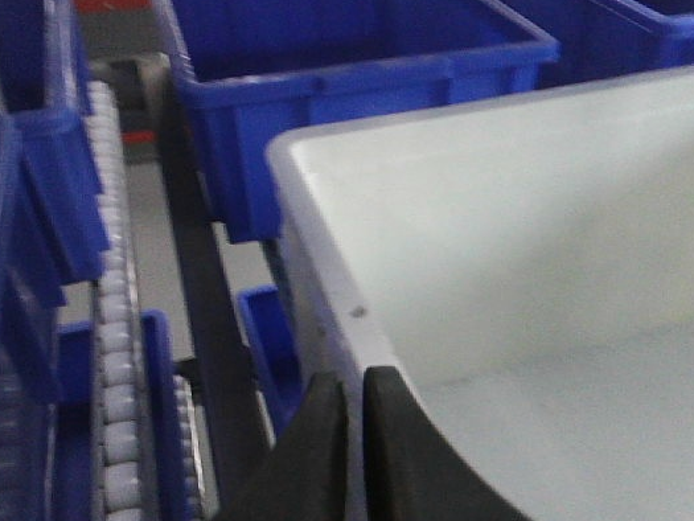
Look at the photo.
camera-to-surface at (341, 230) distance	14.9 inches
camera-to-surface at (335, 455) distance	3.6 inches
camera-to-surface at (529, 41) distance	24.0 inches
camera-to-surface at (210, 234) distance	24.5 inches
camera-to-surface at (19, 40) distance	33.8 inches
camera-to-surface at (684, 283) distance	20.0 inches
